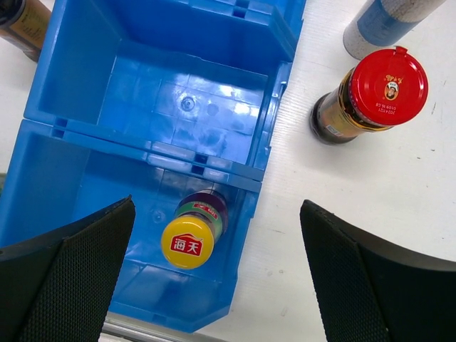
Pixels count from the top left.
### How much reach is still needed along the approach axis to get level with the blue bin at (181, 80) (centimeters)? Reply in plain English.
The fingertips would draw level with the blue bin at (181, 80) after a forward move of 24.8 centimeters.

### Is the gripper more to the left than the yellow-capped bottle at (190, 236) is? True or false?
false

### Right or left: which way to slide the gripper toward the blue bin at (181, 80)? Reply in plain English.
To bring the tool in line with the blue bin at (181, 80), nudge it left.

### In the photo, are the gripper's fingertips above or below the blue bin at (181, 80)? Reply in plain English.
In the photo, the gripper's fingertips are below the blue bin at (181, 80).

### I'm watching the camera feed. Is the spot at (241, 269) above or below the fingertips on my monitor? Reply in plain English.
The spot at (241, 269) appears below the fingertips in the image.

